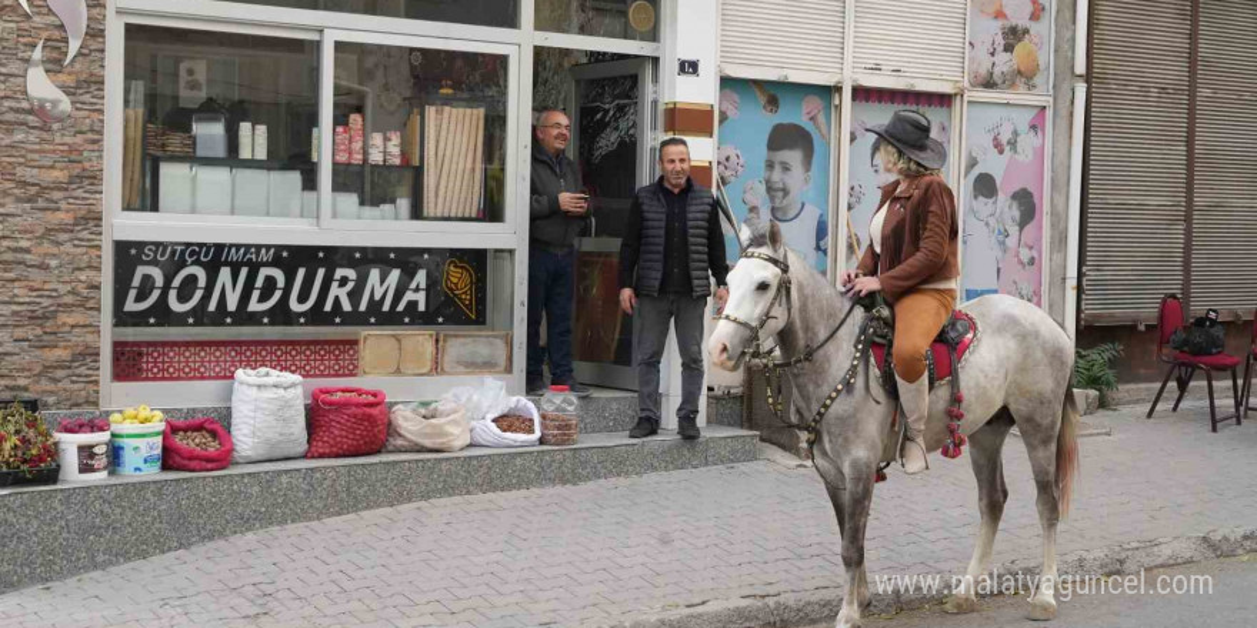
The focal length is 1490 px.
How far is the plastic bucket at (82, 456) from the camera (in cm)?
843.8
